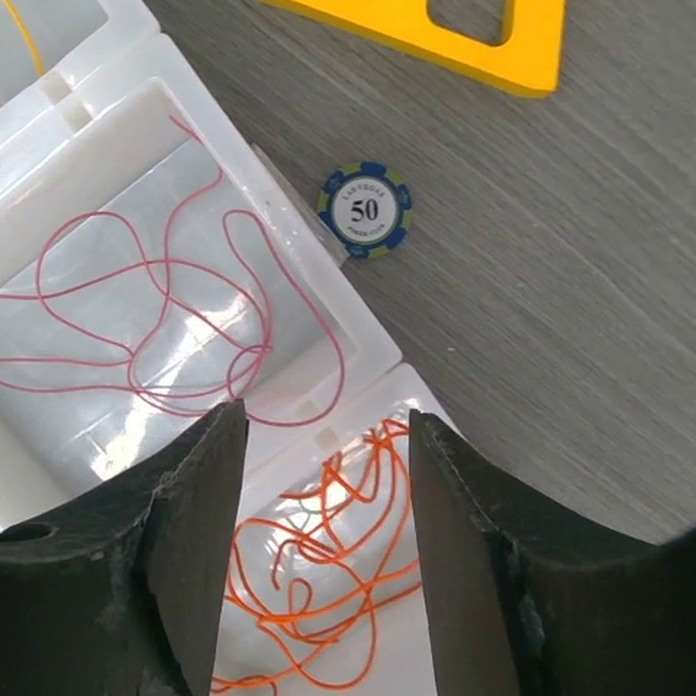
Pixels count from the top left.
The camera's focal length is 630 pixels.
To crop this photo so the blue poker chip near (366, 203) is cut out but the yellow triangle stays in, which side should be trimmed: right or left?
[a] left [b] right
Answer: a
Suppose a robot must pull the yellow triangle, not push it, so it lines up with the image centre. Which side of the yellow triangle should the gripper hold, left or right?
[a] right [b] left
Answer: b
